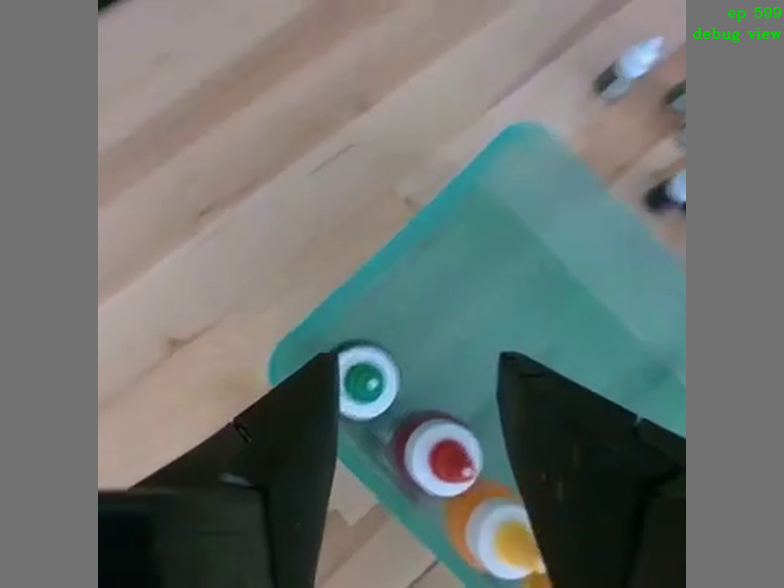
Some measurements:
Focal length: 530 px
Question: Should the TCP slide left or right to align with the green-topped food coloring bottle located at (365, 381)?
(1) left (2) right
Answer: 1

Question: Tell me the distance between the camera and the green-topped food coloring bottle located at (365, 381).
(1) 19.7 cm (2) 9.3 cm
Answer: 1

